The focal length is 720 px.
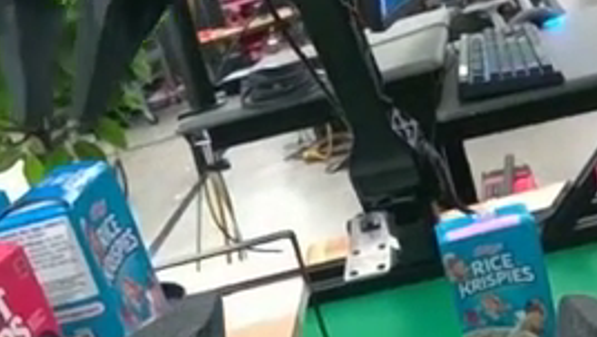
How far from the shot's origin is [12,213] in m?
0.349

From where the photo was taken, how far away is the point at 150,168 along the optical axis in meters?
4.642

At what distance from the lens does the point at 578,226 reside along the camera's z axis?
2.341 feet

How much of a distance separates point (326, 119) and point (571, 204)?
53.1cm

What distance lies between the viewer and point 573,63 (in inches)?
45.52

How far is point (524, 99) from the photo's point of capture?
108.1cm

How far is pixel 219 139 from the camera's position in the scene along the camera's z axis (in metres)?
1.245

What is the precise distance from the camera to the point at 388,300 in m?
0.727

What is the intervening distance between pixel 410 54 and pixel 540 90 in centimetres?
22.9

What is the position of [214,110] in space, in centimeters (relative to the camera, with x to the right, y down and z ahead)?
(-14.4, -9.9, 126.7)

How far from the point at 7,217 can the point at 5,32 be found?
0.313ft

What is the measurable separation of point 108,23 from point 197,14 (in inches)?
38.66

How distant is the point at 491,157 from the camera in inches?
93.11

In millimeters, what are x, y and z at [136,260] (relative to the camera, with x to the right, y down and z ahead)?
(-86, 49, 388)

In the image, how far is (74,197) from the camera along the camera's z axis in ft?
1.138

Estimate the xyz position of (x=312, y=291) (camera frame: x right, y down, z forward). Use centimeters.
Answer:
(1.6, 13.1, 76.6)

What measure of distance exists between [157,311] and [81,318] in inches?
2.08

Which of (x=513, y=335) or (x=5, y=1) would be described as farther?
(x=513, y=335)

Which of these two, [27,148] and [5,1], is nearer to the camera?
[5,1]
